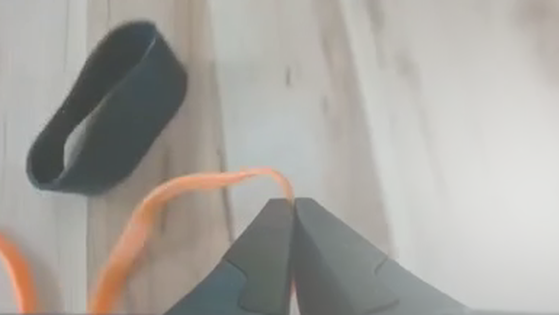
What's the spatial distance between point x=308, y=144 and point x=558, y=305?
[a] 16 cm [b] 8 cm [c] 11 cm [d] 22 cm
[b] 8 cm
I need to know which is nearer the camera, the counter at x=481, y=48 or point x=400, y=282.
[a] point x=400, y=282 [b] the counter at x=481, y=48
[a] point x=400, y=282
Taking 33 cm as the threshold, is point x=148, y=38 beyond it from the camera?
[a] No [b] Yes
[a] No
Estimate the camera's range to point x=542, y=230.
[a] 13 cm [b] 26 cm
[a] 13 cm
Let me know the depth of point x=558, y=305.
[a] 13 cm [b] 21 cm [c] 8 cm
[a] 13 cm
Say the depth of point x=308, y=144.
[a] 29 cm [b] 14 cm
[b] 14 cm
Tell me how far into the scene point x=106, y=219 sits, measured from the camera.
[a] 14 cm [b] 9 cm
[a] 14 cm
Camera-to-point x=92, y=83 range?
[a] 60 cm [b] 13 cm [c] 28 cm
[b] 13 cm
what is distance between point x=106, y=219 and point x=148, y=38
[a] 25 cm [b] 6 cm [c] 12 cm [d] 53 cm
[b] 6 cm
